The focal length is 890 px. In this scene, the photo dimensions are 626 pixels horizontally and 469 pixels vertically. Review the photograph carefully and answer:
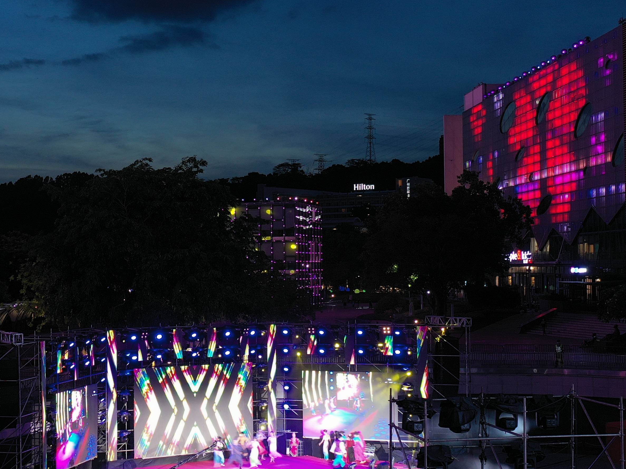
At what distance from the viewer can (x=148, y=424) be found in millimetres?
25861

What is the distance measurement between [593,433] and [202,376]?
12.0 m

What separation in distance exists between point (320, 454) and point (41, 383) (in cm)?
1024

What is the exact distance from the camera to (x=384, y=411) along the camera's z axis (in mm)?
28683

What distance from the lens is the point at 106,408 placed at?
2499 centimetres

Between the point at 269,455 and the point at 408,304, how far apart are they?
5483 cm

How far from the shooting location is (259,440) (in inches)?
1082

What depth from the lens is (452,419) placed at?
62.8 ft

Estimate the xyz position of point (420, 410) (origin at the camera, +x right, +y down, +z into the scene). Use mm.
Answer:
(2393, 4075, 21094)

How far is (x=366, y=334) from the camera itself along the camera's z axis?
2808 centimetres

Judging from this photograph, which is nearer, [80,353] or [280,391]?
[80,353]

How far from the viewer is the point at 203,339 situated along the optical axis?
26.7 m

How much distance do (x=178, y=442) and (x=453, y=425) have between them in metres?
10.4

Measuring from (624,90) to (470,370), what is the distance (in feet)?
173

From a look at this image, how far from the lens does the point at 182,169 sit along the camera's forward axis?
3477 centimetres

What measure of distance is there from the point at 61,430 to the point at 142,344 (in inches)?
155

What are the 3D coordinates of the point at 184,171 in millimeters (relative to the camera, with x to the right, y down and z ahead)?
(-5073, -2503, 34718)

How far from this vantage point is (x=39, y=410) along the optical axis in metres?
21.6

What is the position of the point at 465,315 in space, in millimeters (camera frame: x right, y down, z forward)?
(11711, 6386, 72754)
